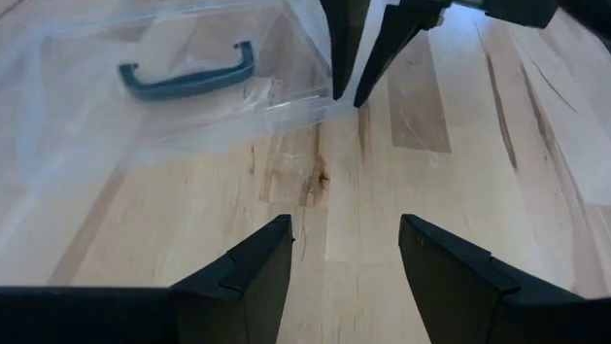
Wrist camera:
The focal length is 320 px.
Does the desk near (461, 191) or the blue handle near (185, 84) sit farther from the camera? The blue handle.
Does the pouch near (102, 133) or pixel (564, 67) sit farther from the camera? Pixel (564, 67).
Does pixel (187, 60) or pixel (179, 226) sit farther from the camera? Pixel (187, 60).
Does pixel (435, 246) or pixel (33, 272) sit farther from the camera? Pixel (33, 272).
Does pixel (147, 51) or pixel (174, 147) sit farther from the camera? Pixel (147, 51).
